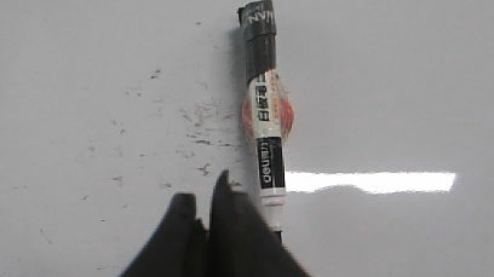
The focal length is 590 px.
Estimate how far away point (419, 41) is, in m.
0.36
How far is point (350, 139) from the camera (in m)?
0.35
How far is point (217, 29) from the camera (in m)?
0.36
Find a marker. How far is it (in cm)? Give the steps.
Location: (268, 114)
Endpoints: (244, 119), (292, 117)
Size in pixels = sqrt((292 - 244)^2 + (119 - 117)^2) = 48 px
True size ≈ 2.8 cm
Depth = focal length * true size / size in pixels = 590 * 2.8 / 48 = 34.4 cm
